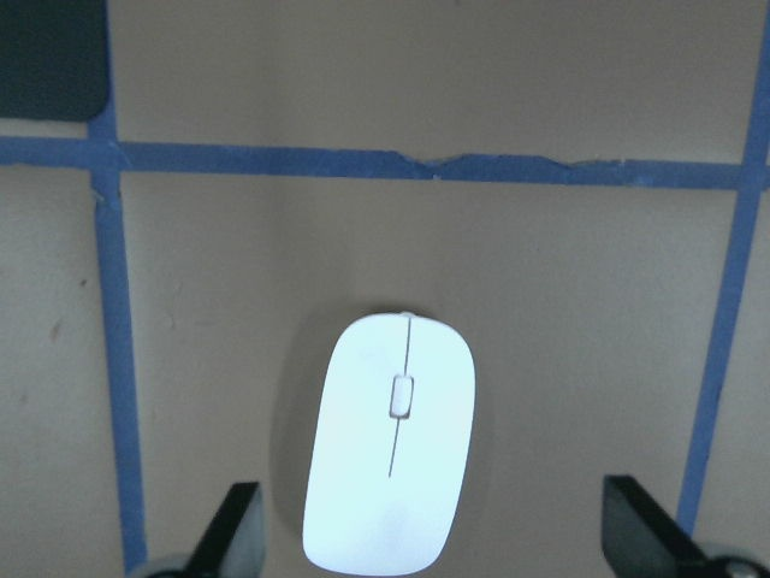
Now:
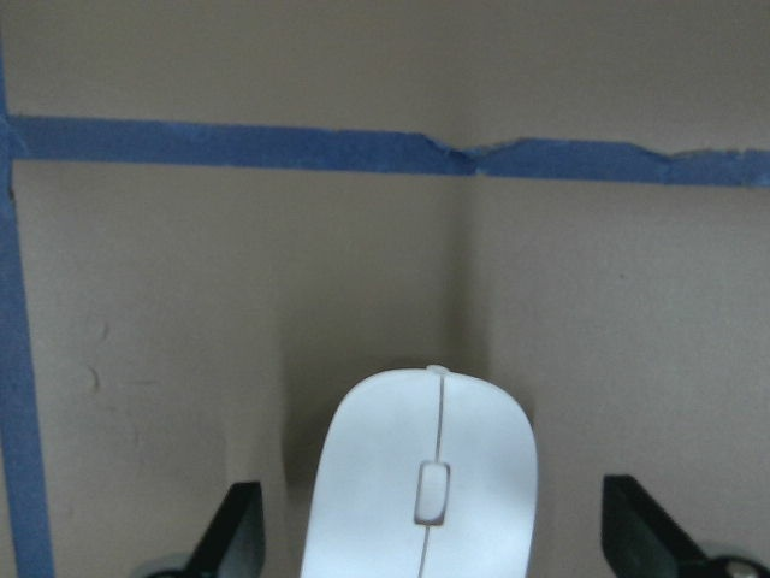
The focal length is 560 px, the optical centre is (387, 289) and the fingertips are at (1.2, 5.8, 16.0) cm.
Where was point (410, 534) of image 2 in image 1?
[386, 424]
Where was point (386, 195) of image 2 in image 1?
[371, 194]
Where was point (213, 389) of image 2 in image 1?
[252, 328]
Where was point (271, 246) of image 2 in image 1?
[292, 229]
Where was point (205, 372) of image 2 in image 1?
[247, 316]
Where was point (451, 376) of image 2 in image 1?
[416, 318]
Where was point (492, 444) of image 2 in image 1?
[444, 365]
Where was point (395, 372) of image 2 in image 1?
[377, 315]
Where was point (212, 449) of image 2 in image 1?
[251, 370]
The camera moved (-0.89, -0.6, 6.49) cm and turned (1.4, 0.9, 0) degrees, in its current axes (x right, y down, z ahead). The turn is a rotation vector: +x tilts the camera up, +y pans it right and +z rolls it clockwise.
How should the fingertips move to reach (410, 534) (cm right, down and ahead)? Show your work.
In image 1: (386, 424)
Lens distortion: small
Corrected for the turn = (386, 424) rotated by (-1.4, -0.9, 0) degrees = (377, 439)
Parallax in y = 439 - 534 = -95 px
Pixels from centre = 439 - 289 = 150 px
Depth = (focal length · move down - pixels from centre · move ahead) / parallax = (560 · (-0.6) - 150 · 6.49) / (-95) = (-336 - 973.5) / (-95) = -1309.5 / (-95) = 13.8 cm
Right of the camera = (x - centre x) · depth / focal length = (410 - 387) · 13.8 / 560 = 0.6 cm
Down from the camera = (y - centre y) · depth / focal length = (534 - 289) · 13.8 / 560 = 6.0 cm
Offset = (right, down, depth) - fingertips = (0.6, 6.0, 13.8) - (1.2, 5.8, 16.0) = (-0.6, 0.2, -2.2) cm
Between the fingers? yes
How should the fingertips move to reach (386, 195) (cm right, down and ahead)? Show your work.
In image 1: (371, 194)
Lens distortion: small
Corrected for the turn = (371, 194) rotated by (-1.4, -0.9, 0) degrees = (362, 208)
Parallax in x = 362 - 386 = -24 px
Pixels from centre = 362 - 387 = -25 px
Depth = (focal length · move right - pixels from centre · move ahead) / parallax = (560 · (-0.89) - (-25) · 6.49) / (-24) = (-498.4 - (-162.25)) / (-24) = -336.15 / (-24) = 14.0 cm
Right of the camera = (x - centre x) · depth / focal length = (386 - 387) · 14.0 / 560 = 0.0 cm
Down from the camera = (y - centre y) · depth / focal length = (195 - 289) · 14.0 / 560 = -2.4 cm
Offset = (right, down, depth) - fingertips = (0.0, -2.4, 14.0) - (1.2, 5.8, 16.0) = (-1.2, -8.2, -2.0) cm
Between the fingers? no
